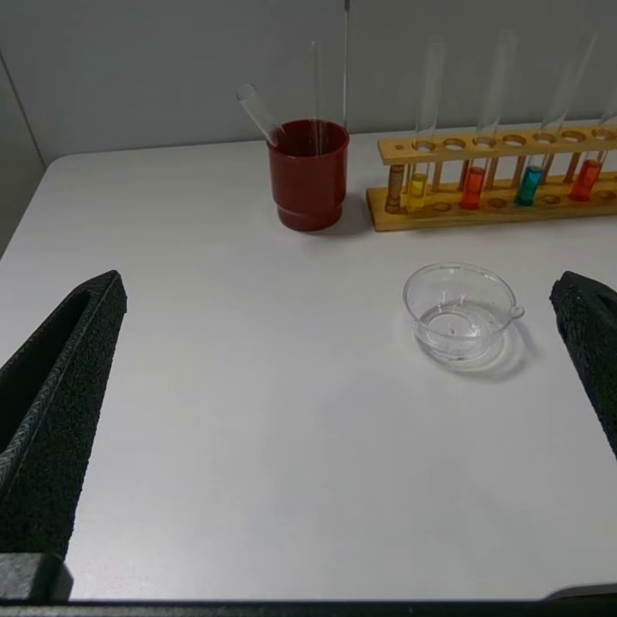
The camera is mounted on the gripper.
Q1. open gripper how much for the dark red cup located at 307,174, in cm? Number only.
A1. 7.3

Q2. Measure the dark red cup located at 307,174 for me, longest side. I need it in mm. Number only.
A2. 114

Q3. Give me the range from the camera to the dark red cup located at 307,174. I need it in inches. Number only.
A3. 20.7

